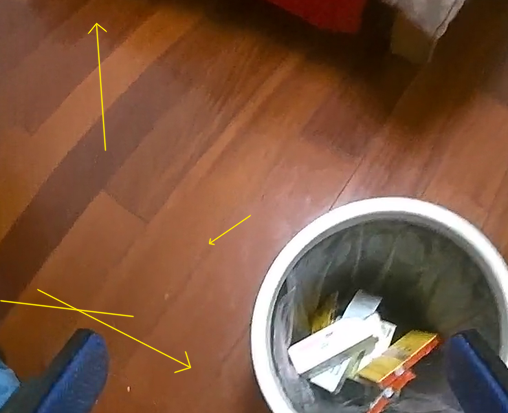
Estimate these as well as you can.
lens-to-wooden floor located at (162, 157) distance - 71.8 centimeters
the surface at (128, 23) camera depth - 87.5 centimeters
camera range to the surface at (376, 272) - 47.6 centimeters
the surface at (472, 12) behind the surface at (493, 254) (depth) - 47.9 centimeters
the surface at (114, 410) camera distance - 55.3 centimeters
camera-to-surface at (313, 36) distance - 80.0 centimeters
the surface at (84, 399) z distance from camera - 9.4 centimeters
